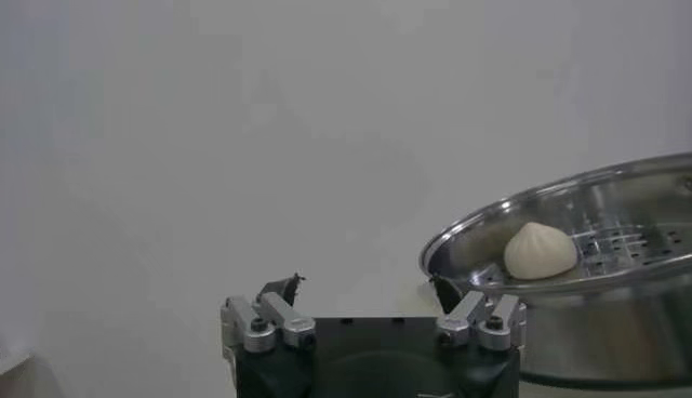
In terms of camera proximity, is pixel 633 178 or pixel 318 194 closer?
pixel 633 178

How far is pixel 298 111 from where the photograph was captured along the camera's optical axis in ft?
1.87

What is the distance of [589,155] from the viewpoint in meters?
0.61

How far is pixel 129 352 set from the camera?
598 millimetres

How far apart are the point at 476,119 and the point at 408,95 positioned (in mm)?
121

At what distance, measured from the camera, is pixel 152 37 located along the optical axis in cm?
54.9

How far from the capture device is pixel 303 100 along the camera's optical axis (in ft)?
1.87

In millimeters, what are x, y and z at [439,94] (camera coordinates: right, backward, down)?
(149, -579, -172)

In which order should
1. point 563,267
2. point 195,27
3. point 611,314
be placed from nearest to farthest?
point 611,314 → point 563,267 → point 195,27

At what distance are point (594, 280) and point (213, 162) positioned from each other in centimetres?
52.5

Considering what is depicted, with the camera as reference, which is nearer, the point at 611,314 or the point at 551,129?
the point at 611,314

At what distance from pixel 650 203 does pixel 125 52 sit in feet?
2.40

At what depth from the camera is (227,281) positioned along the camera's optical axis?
0.59 m

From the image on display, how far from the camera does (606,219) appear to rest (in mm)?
408

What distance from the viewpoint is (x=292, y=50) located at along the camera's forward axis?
56.0 cm

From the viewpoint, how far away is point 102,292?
1.924 ft

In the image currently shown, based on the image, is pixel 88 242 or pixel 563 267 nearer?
pixel 563 267

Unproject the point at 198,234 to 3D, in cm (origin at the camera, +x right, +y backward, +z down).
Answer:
(-24.6, -58.3, 5.5)

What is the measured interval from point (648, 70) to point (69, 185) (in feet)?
3.26

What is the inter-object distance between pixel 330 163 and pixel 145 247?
1.095ft

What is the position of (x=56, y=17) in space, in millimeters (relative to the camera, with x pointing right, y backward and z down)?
(-445, -539, -279)

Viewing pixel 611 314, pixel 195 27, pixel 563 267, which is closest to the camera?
pixel 611 314

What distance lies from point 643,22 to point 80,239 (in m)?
1.02
